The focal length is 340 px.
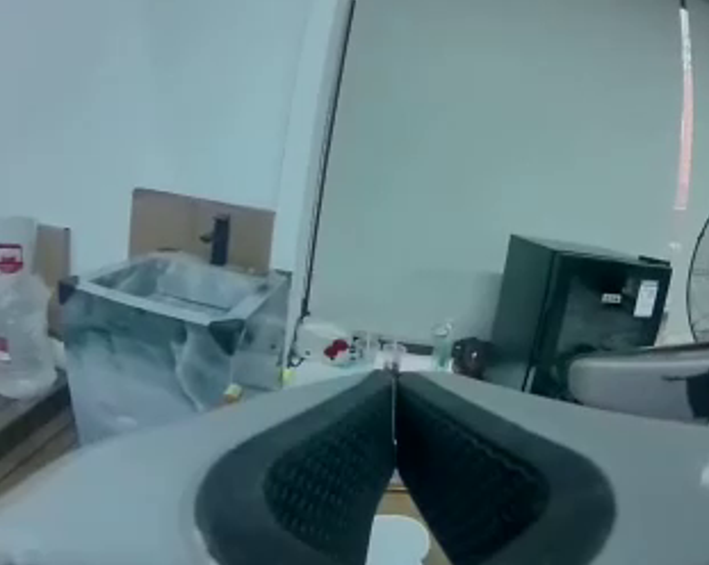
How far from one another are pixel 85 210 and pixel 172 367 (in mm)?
997

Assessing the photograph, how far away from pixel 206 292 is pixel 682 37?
100.83 inches

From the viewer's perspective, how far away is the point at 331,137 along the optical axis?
4.379ft

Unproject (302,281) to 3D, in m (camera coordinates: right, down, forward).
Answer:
(-0.215, -0.002, 1.429)

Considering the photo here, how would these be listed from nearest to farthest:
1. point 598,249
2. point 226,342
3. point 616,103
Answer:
point 226,342
point 598,249
point 616,103

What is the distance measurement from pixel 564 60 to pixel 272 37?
4.172ft

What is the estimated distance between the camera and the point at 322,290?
1513 mm

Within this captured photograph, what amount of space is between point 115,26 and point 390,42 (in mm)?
1219

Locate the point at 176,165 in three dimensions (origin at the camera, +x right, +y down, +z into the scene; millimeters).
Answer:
(-692, -421, 1204)

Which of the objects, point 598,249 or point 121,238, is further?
point 121,238

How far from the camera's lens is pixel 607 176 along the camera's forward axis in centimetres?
127.6

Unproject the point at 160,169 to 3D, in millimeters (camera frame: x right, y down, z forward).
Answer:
(-764, -406, 1213)

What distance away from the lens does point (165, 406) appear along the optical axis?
826 mm

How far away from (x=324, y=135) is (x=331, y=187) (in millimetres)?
220

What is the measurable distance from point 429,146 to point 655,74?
4.152 ft

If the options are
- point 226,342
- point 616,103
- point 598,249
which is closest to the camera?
point 226,342

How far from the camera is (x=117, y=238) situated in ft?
4.267

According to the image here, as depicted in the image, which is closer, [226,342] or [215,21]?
[226,342]

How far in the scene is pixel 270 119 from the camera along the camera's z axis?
1.133m

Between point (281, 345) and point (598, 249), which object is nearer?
point (598, 249)

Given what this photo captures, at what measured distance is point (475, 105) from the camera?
1.246m

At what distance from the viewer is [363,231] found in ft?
4.683

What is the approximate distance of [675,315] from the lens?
4.714ft
